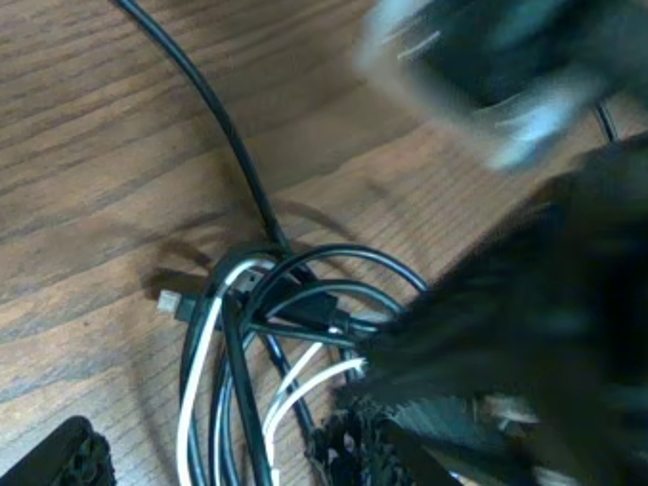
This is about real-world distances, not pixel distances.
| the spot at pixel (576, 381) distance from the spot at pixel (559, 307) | 1.3 cm |
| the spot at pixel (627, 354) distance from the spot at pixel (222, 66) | 18.7 cm |
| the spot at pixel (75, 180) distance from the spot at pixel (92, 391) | 7.2 cm |
